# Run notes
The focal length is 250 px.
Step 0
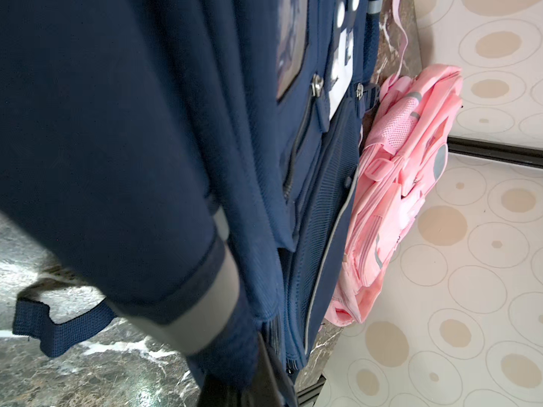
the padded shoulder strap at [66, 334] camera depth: 0.166 m
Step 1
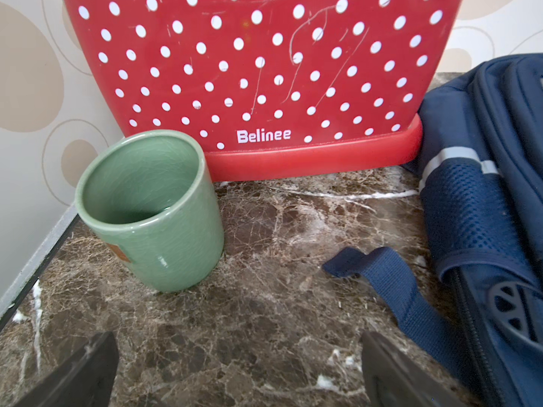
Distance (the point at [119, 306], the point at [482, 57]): 0.507 m
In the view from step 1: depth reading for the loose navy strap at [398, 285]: 0.172 m
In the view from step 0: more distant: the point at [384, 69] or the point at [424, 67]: the point at [424, 67]
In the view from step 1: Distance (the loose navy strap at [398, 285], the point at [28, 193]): 0.340 m
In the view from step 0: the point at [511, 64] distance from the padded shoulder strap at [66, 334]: 0.744 m
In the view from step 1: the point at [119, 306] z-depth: 0.173 m
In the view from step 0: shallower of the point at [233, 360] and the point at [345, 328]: the point at [233, 360]
